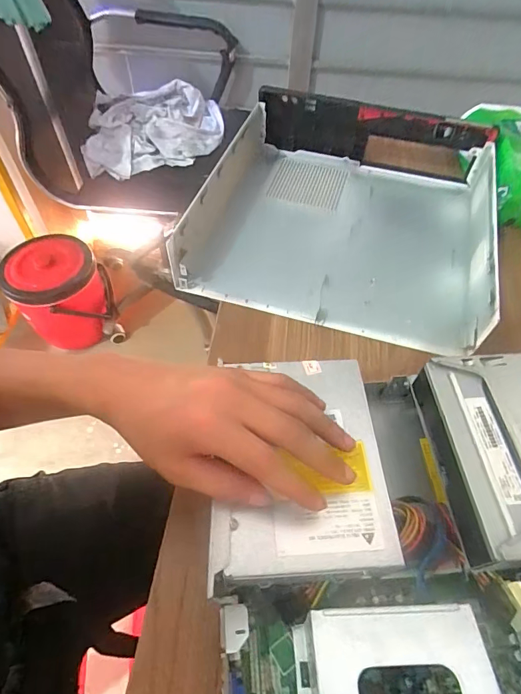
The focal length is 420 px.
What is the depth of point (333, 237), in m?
0.50
